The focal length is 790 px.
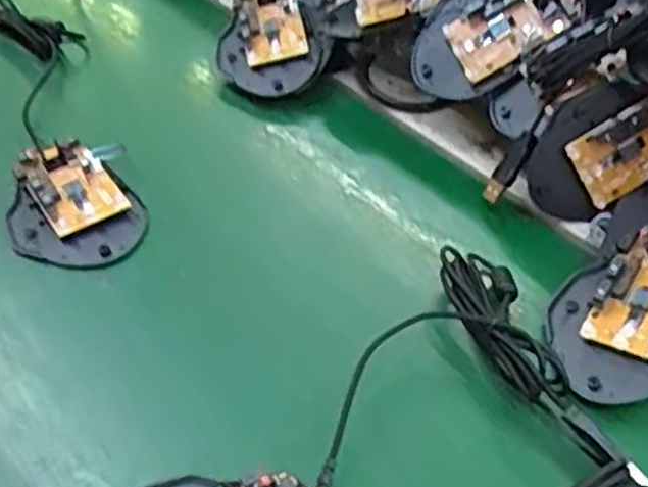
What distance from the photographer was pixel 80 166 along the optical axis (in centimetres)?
49.0

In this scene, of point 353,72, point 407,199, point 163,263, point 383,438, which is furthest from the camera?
point 353,72

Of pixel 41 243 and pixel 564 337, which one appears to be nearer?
pixel 564 337

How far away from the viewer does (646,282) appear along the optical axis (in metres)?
0.401

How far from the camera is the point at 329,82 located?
56.0 cm

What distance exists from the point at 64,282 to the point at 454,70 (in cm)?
26.6

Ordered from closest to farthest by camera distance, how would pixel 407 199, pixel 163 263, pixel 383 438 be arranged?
pixel 383 438, pixel 163 263, pixel 407 199

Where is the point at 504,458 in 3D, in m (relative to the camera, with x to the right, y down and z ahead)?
(0.089, 0.107, 0.385)

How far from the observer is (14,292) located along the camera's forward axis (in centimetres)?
43.7

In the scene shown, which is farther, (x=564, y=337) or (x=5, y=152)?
(x=5, y=152)

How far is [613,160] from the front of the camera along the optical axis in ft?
1.460

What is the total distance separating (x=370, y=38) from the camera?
0.570 metres

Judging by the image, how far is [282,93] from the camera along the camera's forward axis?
1.791 feet

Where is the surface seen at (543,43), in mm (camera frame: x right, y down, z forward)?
(133, -121, 471)

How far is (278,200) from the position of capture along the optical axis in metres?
0.484

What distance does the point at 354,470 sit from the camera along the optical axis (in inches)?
14.40

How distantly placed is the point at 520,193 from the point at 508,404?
13.8 cm

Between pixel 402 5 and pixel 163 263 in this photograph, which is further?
pixel 402 5

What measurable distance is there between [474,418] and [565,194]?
149 millimetres

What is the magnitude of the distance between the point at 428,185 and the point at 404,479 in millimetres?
217

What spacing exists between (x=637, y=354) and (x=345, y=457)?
150 millimetres

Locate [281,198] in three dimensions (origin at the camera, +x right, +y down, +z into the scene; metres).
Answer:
(-0.026, -0.028, 0.485)

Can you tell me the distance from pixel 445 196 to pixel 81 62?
0.304 m
